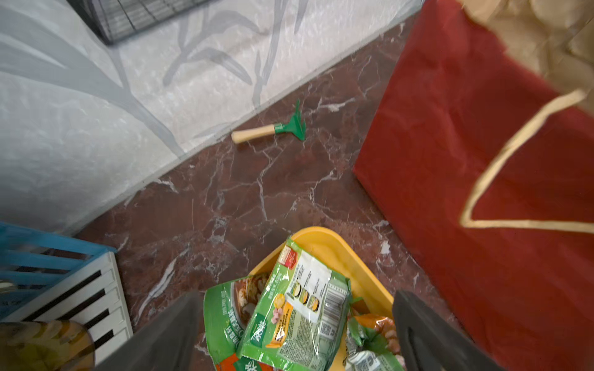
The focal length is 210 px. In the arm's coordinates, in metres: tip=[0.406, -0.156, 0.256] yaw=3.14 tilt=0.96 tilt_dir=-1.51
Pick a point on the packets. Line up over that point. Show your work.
Packets: pixel (289, 321)
Going straight down, the gripper lands at: (309, 303)
Error right in the image ≈ -0.024 m
Error up in the image ≈ -0.018 m
Image right, in the arm's axes = (cos(yaw), sin(yaw)) = (cos(3.14), sin(3.14)) = (-1.000, 0.002)
Image up, in the arm's axes = (-sin(yaw), cos(yaw)) = (-0.002, -1.000)
Move = error right × image right + error up × image up = -0.024 × (-1.000, 0.002) + (-0.018) × (-0.002, -1.000) = (0.024, 0.018) m
New position = tip + move = (0.406, -0.156) + (0.024, 0.018) = (0.430, -0.138) m
Length of the move = √(0.024² + 0.018²) = 0.030 m
Lined up already (within 0.02 m)? 0.030 ≥ 0.02, so no
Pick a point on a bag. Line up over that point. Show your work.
Bag: pixel (449, 160)
Going straight down, the gripper lands at: (309, 303)
Error right in the image ≈ 0.129 m
Error up in the image ≈ 0.100 m
Image right, in the arm's axes = (cos(yaw), sin(yaw)) = (cos(3.14), sin(3.14)) = (-1.000, 0.002)
Image up, in the arm's axes = (-sin(yaw), cos(yaw)) = (-0.002, -1.000)
Move = error right × image right + error up × image up = 0.129 × (-1.000, 0.002) + 0.100 × (-0.002, -1.000) = (-0.129, -0.100) m
New position = tip + move = (0.406, -0.156) + (-0.129, -0.100) = (0.277, -0.256) m
Length of the move = √((-0.129)² + (-0.100)²) = 0.163 m
Lined up already (within 0.02 m)? 0.163 ≥ 0.02, so no
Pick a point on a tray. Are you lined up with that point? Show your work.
Tray: pixel (324, 241)
Going straight down, the gripper lands at: (309, 303)
Error right in the image ≈ 0.025 m
Error up in the image ≈ 0.075 m
Image right, in the arm's axes = (cos(yaw), sin(yaw)) = (cos(3.14), sin(3.14)) = (-1.000, 0.002)
Image up, in the arm's axes = (-sin(yaw), cos(yaw)) = (-0.002, -1.000)
Move = error right × image right + error up × image up = 0.025 × (-1.000, 0.002) + 0.075 × (-0.002, -1.000) = (-0.025, -0.075) m
New position = tip + move = (0.406, -0.156) + (-0.025, -0.075) = (0.381, -0.231) m
Length of the move = √((-0.025)² + (-0.075)²) = 0.079 m
Lined up (within 0.02 m)? 0.079 ≥ 0.02, so no
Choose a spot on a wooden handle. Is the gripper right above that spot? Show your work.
Wooden handle: pixel (269, 130)
Going straight down, the gripper lands at: (309, 303)
Error right in the image ≈ -0.071 m
Error up in the image ≈ 0.296 m
Image right, in the arm's axes = (cos(yaw), sin(yaw)) = (cos(3.14), sin(3.14)) = (-1.000, 0.002)
Image up, in the arm's axes = (-sin(yaw), cos(yaw)) = (-0.002, -1.000)
Move = error right × image right + error up × image up = -0.071 × (-1.000, 0.002) + 0.296 × (-0.002, -1.000) = (0.070, -0.296) m
New position = tip + move = (0.406, -0.156) + (0.070, -0.296) = (0.476, -0.452) m
Length of the move = √(0.070² + (-0.296)²) = 0.304 m
Lined up (within 0.02 m)? 0.304 ≥ 0.02, so no
